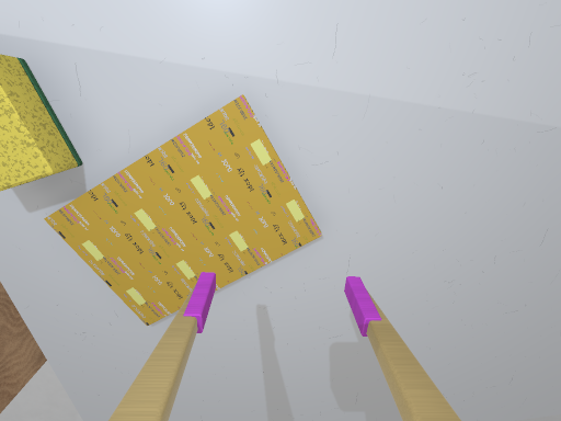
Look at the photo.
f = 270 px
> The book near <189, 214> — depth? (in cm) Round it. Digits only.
25
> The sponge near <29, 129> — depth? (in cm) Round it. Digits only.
20
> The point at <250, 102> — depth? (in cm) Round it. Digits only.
23
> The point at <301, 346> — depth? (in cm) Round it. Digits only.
33
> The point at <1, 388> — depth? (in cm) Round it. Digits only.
54
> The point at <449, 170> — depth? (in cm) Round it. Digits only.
26
